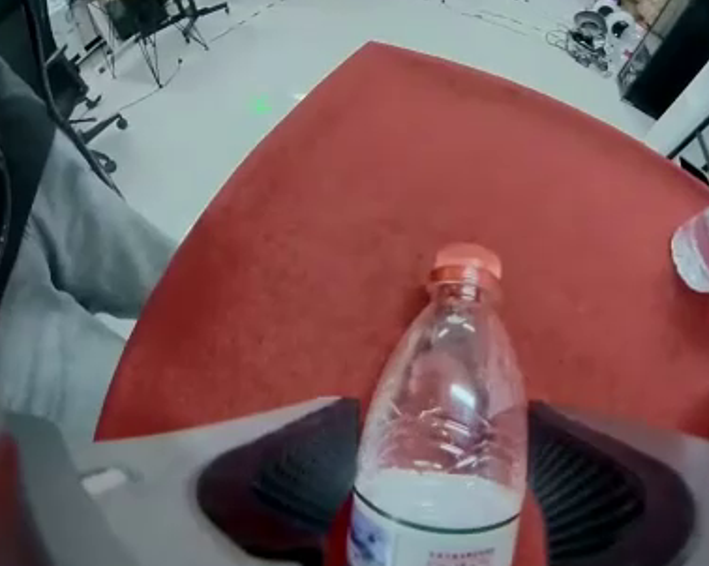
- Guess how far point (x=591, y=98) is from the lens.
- about 1.25 m
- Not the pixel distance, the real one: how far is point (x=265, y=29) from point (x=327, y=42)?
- about 0.45 m
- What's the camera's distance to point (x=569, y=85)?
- about 1.31 m
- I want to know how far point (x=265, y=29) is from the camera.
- about 1.52 m
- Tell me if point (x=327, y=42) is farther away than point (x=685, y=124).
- yep
